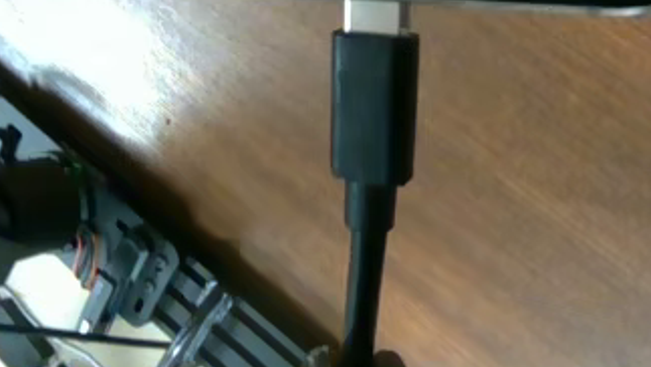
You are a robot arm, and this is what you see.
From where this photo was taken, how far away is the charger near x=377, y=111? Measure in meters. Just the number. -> 0.082
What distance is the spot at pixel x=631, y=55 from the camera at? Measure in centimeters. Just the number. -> 32.2
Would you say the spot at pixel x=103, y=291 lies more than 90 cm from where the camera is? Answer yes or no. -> no
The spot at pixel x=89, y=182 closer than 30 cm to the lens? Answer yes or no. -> no
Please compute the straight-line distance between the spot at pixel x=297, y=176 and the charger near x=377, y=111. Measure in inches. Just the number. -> 13.1
